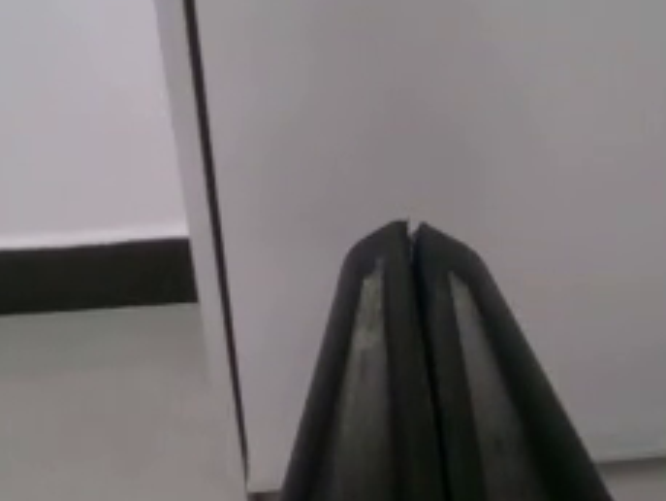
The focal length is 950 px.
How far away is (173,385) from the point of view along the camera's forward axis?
745mm

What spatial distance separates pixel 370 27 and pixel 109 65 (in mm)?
360

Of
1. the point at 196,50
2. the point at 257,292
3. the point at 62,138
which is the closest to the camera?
the point at 196,50

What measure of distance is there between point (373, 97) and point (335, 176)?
39 mm

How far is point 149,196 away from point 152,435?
7.19 inches

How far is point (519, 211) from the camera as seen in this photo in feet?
1.321

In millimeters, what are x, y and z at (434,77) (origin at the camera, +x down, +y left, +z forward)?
(-63, -37, 349)

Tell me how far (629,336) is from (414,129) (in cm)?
18.6

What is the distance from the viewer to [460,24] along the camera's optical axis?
33.4cm

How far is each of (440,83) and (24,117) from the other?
411 millimetres

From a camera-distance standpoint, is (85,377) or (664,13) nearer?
(664,13)

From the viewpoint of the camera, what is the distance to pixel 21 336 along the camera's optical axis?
771mm

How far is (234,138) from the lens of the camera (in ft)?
1.164

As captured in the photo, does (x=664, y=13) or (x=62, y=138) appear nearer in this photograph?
(x=664, y=13)

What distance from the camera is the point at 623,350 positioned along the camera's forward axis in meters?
0.486

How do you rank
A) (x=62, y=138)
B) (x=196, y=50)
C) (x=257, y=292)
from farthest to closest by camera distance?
1. (x=62, y=138)
2. (x=257, y=292)
3. (x=196, y=50)

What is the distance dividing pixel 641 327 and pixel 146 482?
1.280 ft

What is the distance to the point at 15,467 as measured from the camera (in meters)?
0.700

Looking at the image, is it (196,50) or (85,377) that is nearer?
(196,50)

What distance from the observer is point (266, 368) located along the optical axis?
45.5 centimetres

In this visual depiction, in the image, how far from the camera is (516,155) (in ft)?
1.247

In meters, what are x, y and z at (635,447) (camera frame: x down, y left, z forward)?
(0.117, -0.180, 0.558)

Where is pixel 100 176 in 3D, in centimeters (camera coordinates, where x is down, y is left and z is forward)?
(-5.5, 17.5, 71.0)
